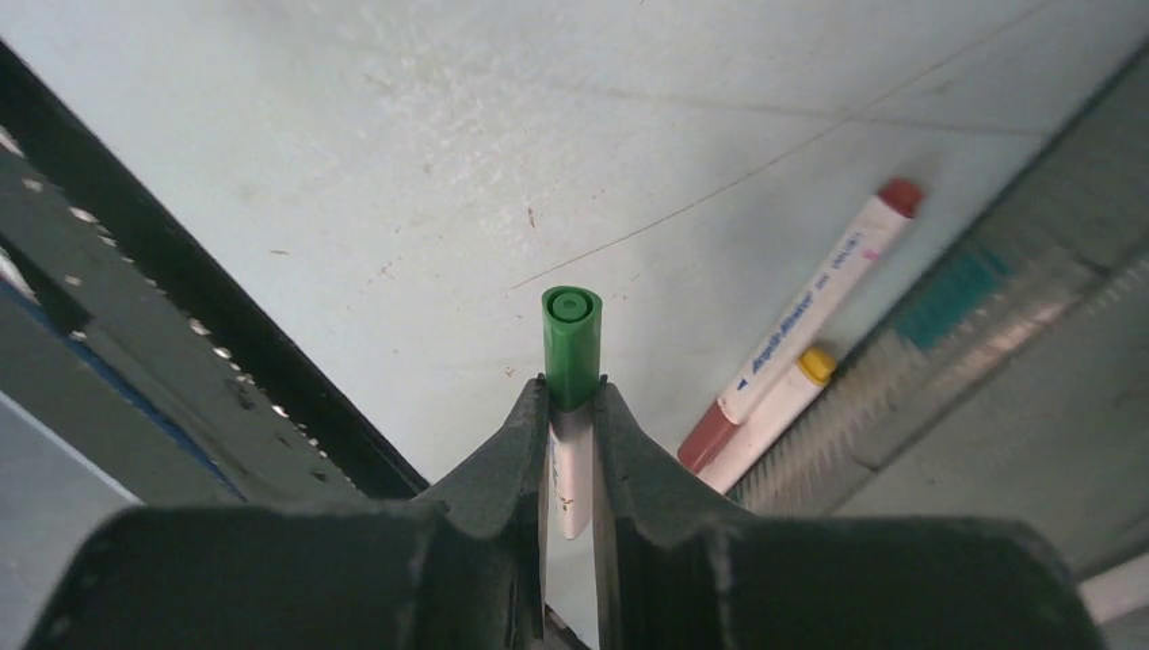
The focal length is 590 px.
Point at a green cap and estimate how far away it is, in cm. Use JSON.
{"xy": [572, 305], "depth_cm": 12.2}
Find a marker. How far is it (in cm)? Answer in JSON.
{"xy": [884, 217], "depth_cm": 16.0}
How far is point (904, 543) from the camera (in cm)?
3.2
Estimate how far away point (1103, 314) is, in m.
0.174
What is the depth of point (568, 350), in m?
0.124
